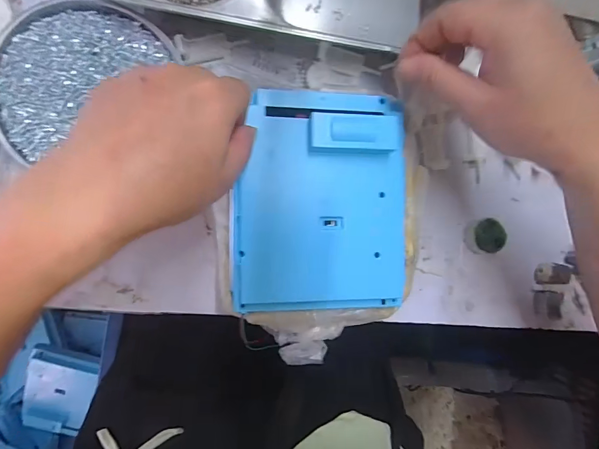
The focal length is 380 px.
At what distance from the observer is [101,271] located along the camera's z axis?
0.304 meters

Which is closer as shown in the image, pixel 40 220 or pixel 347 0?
pixel 40 220

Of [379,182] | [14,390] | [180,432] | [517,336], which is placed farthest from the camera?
[517,336]

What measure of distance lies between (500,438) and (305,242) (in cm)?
92.6

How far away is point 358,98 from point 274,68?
91 millimetres

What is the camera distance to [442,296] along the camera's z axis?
35.6 cm

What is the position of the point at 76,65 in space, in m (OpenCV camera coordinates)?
(-0.166, -0.118, 0.282)

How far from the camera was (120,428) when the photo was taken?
1.269 ft

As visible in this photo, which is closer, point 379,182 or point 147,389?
point 379,182

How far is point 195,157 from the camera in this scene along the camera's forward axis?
0.595 feet

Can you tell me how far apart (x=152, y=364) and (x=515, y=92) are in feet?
1.312

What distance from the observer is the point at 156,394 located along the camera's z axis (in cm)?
39.0

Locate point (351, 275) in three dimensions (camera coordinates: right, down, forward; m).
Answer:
(0.038, 0.038, 0.280)

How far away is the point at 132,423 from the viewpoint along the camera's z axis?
0.384 metres

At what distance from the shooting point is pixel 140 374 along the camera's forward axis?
400 mm

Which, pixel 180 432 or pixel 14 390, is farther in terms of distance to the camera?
pixel 14 390

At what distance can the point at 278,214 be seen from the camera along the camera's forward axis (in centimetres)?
26.7

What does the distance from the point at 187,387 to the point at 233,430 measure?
64 millimetres

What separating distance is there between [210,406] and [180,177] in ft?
0.939

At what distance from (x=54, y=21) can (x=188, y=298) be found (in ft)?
0.759

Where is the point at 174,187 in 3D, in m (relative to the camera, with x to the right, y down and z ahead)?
(-0.058, -0.017, 0.177)

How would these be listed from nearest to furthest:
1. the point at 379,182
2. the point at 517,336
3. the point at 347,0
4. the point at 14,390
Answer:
the point at 379,182
the point at 347,0
the point at 14,390
the point at 517,336

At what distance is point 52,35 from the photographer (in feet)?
0.907
